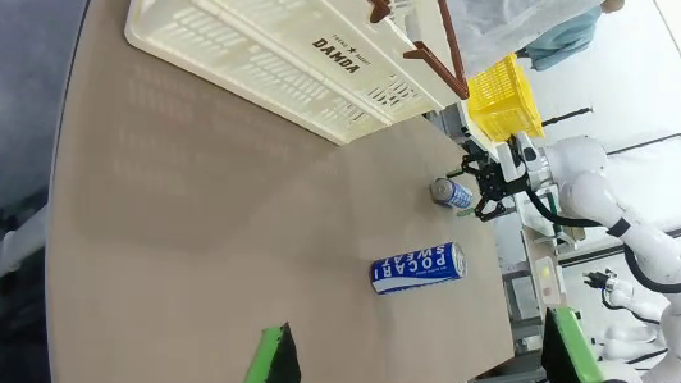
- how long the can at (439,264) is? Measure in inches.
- ~5.4 inches.
